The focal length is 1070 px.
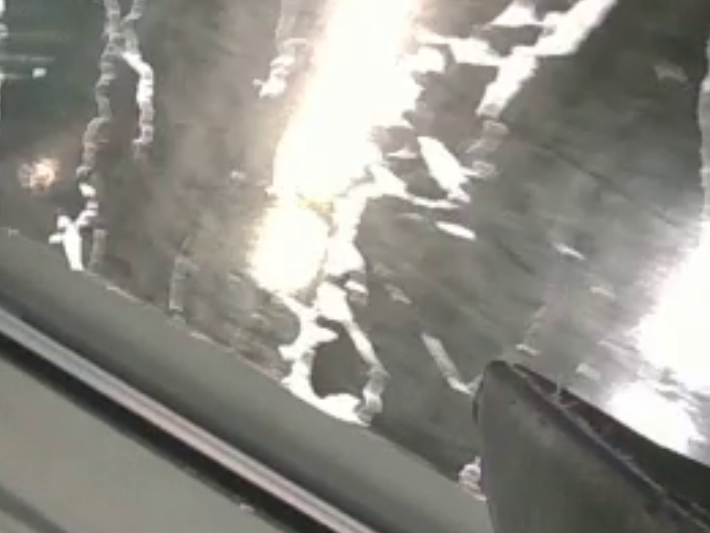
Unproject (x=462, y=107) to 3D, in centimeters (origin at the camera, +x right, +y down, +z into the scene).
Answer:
(2.5, -3.7, 25.8)

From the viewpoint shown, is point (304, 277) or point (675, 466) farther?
point (304, 277)

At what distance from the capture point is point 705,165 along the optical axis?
9.55 inches

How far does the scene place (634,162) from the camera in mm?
247

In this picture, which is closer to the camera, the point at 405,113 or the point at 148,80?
the point at 405,113

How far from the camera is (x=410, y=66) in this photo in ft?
0.85

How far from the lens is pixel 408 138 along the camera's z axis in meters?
0.27

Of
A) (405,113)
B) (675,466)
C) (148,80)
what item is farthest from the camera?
(148,80)

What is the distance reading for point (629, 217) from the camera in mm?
252

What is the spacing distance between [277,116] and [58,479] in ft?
0.48

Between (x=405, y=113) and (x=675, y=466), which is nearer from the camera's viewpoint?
(x=675, y=466)

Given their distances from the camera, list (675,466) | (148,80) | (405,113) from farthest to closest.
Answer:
1. (148,80)
2. (405,113)
3. (675,466)

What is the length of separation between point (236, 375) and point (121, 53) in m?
0.10

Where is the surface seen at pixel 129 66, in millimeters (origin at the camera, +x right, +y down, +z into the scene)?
(-62, -54, 286)

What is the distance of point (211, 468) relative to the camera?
12.66 inches

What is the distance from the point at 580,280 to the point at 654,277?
16 millimetres

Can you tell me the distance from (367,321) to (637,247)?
0.231 ft

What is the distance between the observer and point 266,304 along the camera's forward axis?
0.29m

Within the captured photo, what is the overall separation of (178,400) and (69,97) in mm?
97

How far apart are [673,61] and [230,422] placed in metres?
0.16

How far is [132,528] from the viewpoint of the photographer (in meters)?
0.33

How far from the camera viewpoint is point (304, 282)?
28.7cm

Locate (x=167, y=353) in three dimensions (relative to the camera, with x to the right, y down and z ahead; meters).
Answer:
(-0.056, 0.026, 0.316)
